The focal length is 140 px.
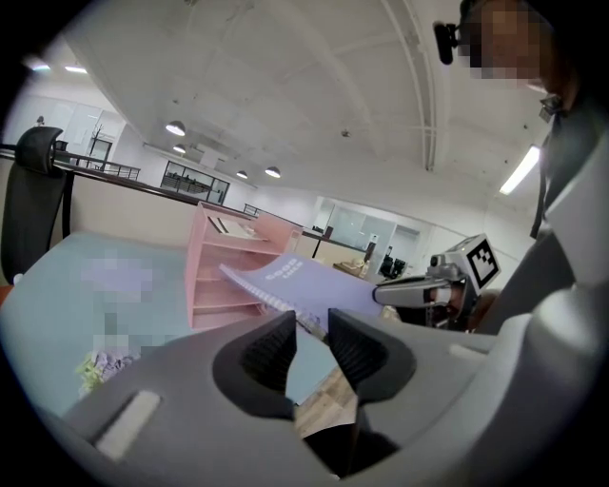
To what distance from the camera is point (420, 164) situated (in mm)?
2760

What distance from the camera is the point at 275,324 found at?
0.084 meters

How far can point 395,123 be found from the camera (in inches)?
81.37

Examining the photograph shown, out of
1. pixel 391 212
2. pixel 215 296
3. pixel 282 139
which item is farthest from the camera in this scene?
pixel 282 139

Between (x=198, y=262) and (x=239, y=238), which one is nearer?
(x=198, y=262)

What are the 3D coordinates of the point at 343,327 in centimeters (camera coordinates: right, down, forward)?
(2.7, 6.1, 8.9)

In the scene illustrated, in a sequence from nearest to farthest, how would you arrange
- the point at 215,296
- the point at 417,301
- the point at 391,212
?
the point at 417,301 < the point at 215,296 < the point at 391,212

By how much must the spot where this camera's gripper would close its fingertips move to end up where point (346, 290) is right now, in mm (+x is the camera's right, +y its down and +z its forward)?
(50, 17, 83)

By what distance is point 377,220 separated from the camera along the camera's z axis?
4953mm

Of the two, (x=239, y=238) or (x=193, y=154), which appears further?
(x=193, y=154)

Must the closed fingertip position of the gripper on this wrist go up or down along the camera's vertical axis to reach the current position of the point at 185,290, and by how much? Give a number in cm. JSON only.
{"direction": "down", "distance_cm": 11.1}

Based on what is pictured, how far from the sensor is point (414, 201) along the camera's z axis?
2.870m

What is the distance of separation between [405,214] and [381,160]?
1.667 meters

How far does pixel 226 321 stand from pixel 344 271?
5.421 feet

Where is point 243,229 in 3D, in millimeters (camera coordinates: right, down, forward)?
(-225, -40, 486)

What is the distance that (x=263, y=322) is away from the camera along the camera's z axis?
8.5cm

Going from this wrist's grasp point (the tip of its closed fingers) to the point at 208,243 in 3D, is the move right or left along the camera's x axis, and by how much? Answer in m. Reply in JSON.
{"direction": "left", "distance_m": 0.197}

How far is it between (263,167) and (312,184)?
2.766m

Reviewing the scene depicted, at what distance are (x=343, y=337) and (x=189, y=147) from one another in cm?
725.7

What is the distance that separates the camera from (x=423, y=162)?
246.9cm

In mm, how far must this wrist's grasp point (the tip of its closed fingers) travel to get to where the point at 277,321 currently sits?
35

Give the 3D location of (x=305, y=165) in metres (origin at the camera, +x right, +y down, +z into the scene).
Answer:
(0.000, -2.729, 4.832)

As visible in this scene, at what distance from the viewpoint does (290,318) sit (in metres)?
0.098

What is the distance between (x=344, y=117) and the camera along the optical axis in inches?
99.04

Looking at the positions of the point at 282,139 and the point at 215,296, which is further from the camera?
the point at 282,139

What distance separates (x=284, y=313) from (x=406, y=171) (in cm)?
426.0

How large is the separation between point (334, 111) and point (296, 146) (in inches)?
82.01
